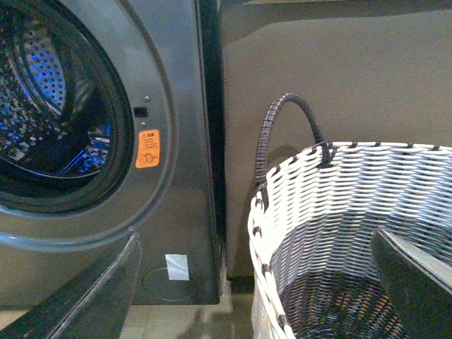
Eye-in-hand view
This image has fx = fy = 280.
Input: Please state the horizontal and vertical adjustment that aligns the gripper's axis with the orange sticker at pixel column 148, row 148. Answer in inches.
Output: 5 in to the left; 4 in down.
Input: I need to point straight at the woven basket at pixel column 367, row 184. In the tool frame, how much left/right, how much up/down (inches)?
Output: 8 in to the right; 6 in down.
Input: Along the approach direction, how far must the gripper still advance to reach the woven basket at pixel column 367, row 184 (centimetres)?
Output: ~27 cm.
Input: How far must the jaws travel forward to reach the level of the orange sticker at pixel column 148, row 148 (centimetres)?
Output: ~30 cm.
